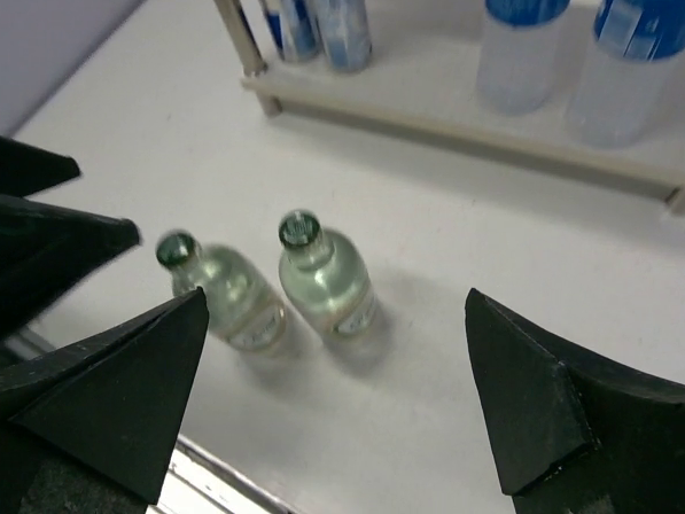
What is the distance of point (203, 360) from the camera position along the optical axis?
442mm

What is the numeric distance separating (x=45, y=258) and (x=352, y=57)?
0.37 m

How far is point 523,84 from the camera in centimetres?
38.9

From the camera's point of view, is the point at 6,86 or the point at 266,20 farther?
the point at 6,86

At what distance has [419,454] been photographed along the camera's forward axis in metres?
0.37

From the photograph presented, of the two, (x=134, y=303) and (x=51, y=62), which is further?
(x=51, y=62)

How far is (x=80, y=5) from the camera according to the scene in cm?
67.8

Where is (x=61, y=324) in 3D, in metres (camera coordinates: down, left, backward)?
(0.073, 0.307, -0.495)

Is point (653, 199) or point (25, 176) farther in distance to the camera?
point (653, 199)

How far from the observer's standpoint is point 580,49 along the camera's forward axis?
0.44 metres

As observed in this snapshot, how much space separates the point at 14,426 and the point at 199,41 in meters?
0.71

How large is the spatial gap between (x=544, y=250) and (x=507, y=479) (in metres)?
0.35

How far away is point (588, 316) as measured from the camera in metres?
0.39

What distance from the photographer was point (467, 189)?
46.7 cm

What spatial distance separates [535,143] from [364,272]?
0.21 metres

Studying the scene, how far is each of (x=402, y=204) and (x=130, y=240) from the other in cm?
30.6

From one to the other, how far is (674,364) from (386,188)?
30.2 centimetres

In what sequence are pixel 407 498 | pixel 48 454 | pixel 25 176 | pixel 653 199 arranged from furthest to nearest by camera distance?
pixel 653 199 → pixel 407 498 → pixel 25 176 → pixel 48 454

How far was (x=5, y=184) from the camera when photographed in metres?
0.26

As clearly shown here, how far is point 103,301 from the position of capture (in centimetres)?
49.7

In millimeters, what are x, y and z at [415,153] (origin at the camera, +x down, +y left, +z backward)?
(-116, -82, -501)

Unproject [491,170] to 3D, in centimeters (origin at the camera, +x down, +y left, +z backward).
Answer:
(-9.2, -15.8, -47.2)

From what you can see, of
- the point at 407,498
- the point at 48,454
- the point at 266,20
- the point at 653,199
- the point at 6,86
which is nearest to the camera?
the point at 48,454
